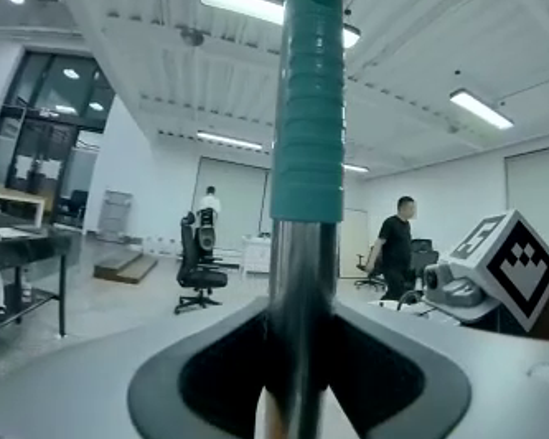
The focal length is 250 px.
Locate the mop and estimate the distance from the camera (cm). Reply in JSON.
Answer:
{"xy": [307, 122], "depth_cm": 7.3}

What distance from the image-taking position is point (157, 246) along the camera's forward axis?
5.446 m

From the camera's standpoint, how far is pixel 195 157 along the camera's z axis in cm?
564.1

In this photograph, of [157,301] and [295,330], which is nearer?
[295,330]

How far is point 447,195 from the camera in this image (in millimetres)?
4152

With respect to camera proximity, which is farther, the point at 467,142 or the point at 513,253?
the point at 467,142

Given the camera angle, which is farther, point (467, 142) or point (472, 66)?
point (467, 142)

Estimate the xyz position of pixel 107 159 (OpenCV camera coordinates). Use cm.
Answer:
(-383.2, -126.4, 504.6)

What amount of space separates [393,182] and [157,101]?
528.6cm

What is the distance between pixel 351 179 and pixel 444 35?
4.818m

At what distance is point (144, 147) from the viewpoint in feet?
17.285

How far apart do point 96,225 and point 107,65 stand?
13.024 ft

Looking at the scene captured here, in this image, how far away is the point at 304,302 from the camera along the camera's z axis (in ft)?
0.263

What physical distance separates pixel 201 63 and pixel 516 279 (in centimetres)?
317.7

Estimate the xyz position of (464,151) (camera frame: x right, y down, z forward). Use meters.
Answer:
(3.484, -1.166, 3.722)

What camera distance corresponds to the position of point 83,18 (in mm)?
1461

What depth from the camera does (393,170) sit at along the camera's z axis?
18.073 ft

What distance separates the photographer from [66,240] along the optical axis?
1640mm
